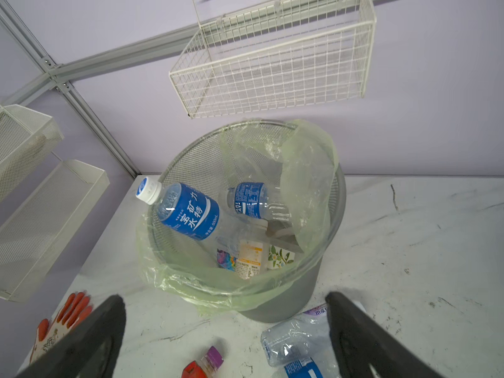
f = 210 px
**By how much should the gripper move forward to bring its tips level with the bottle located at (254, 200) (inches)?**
Looks like 10.1 inches.

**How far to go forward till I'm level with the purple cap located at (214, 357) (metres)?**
Approximately 0.150 metres.

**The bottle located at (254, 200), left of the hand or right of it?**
Right.

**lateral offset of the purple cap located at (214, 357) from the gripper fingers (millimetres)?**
My estimate is 12 millimetres left.

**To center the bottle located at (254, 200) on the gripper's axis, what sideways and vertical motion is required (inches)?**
You'd move 2.3 inches right and 4.1 inches down.

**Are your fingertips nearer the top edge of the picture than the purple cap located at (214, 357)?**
Yes.

